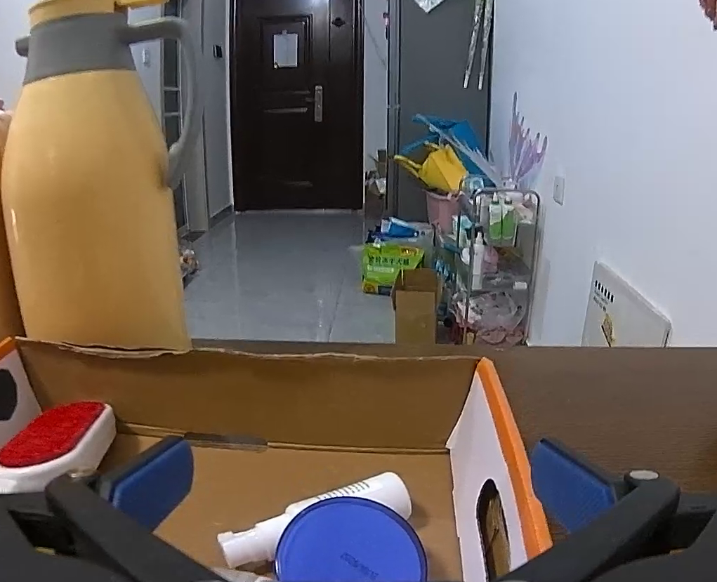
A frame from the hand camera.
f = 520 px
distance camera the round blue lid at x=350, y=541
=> About 0.21 metres
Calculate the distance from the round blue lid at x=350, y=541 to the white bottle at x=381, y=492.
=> About 0.04 metres
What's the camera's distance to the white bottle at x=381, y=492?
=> About 0.25 metres
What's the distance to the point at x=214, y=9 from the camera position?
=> About 3.84 metres
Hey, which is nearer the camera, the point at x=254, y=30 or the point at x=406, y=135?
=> The point at x=406, y=135
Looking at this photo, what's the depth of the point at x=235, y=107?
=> About 4.37 metres
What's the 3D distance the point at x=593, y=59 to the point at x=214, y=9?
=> About 3.60 metres
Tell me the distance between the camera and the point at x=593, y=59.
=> About 1.29 metres
